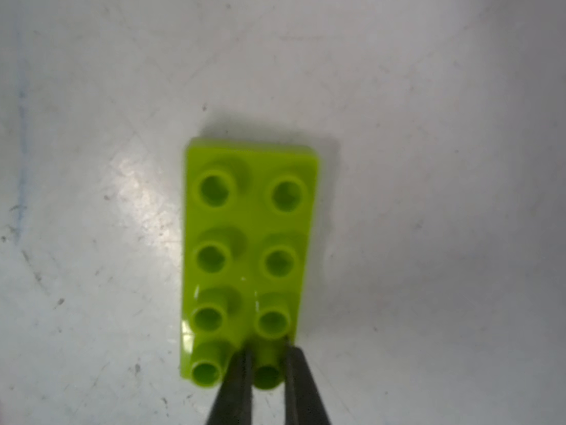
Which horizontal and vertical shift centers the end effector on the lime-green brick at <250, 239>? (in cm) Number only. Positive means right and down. (-0.6, -3.6)
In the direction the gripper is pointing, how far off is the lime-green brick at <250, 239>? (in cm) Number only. 0.8
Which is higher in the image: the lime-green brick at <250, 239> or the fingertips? the lime-green brick at <250, 239>
